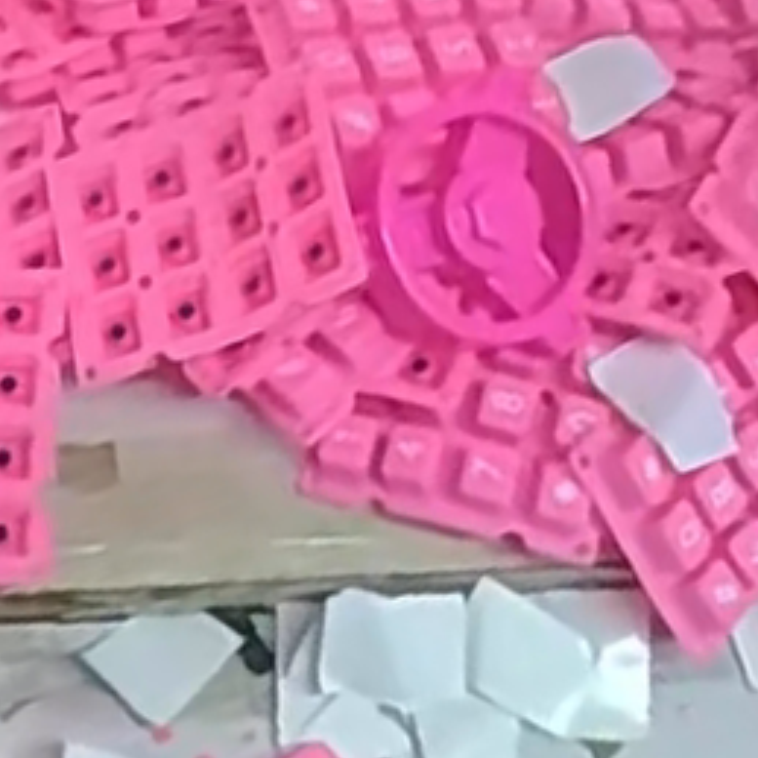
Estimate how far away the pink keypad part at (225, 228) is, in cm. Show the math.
Opposite edges: (65, 286), (343, 177)
Actual size ≈ 5.7 cm
Size in pixels = √((343 - 65)² + (286 - 177)²) = 299 px
Focal length ≈ 1740 px
Distance from the camera = focal length × actual size / size in pixels = 1740 × 5.7 / 299 = 33.2 cm
